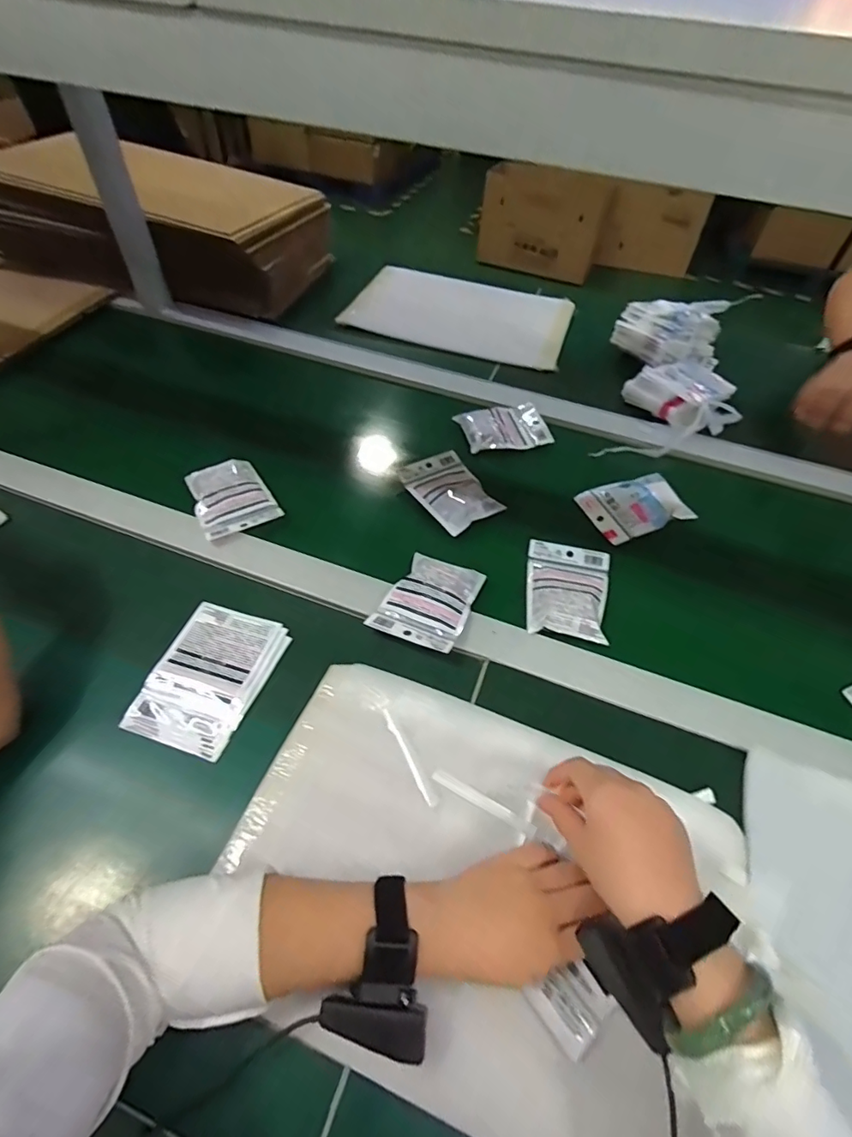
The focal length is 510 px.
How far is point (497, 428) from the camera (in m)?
0.769
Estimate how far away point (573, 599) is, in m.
0.591
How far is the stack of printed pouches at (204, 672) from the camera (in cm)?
52.2
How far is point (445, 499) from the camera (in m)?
0.681
